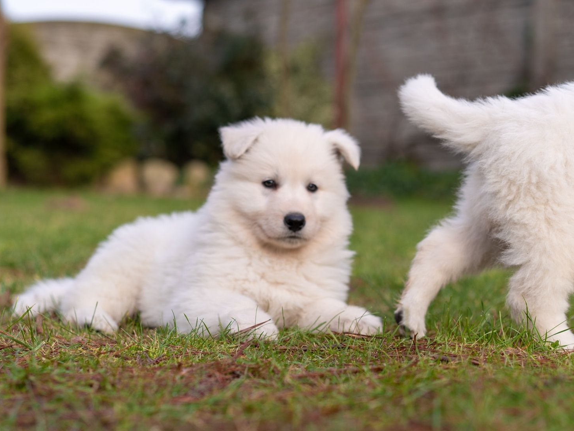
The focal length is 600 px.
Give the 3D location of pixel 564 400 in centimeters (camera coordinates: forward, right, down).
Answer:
(163, 75, 50)

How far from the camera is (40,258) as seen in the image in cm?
453

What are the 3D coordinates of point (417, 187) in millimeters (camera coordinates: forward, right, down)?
(12408, 2671, -569)

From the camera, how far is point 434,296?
2811mm

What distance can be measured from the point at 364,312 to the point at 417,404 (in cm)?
117

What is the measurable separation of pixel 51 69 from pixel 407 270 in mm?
13398

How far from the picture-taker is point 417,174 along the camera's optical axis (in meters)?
12.5

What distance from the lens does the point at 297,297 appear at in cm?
287

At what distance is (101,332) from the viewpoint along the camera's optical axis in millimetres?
2717

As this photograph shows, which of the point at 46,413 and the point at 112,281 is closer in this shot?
the point at 46,413

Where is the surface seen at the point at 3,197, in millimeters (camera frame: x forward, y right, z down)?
(10138, -4801, -309)

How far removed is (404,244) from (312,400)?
4373 millimetres

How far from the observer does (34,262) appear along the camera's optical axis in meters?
4.37

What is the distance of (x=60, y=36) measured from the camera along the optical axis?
55.9 ft

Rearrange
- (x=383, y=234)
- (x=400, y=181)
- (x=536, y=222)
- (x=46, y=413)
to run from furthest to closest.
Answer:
(x=400, y=181) → (x=383, y=234) → (x=536, y=222) → (x=46, y=413)

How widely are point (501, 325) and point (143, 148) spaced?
1287 centimetres

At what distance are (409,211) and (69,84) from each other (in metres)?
8.13

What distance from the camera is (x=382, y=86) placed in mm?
13457

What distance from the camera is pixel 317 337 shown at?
2.53 metres

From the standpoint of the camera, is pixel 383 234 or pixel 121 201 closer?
pixel 383 234

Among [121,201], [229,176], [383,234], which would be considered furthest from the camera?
[121,201]

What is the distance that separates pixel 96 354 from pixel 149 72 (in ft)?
45.1

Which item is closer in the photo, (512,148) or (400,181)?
(512,148)
